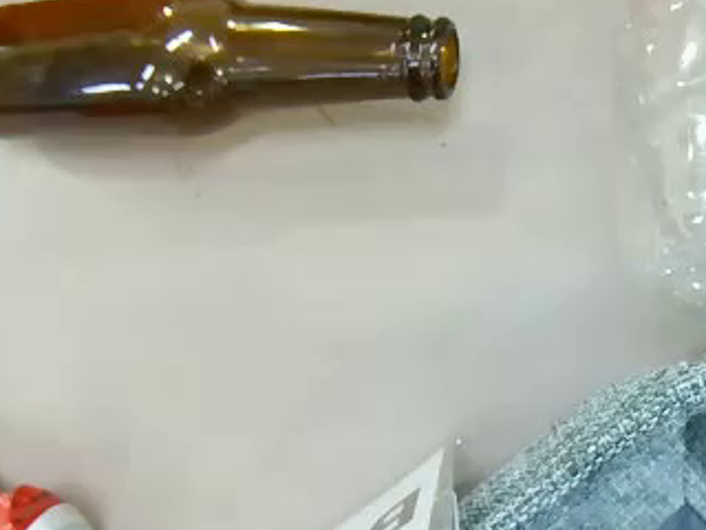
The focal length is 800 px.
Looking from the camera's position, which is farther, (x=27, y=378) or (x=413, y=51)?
(x=27, y=378)

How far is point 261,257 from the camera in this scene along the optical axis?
0.917ft

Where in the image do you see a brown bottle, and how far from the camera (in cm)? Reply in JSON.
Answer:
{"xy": [197, 58], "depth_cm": 25.1}

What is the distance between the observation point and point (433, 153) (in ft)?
0.873

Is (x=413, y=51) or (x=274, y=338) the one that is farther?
(x=274, y=338)

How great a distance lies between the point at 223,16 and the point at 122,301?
112 mm

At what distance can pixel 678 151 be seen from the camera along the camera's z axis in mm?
177

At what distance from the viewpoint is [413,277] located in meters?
0.260

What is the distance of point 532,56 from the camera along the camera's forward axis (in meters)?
0.262

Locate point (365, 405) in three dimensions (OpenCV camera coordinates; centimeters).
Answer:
(0.3, 4.5, 25.7)

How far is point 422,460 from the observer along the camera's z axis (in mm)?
248

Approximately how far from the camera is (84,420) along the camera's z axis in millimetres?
292

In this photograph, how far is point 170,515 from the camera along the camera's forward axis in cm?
27.3

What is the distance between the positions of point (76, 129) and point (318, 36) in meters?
0.106

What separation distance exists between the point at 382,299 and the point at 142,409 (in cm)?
9.9

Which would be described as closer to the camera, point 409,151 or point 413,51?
point 413,51

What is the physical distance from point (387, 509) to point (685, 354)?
102 mm

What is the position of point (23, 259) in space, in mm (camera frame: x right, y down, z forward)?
(-138, -5, 316)
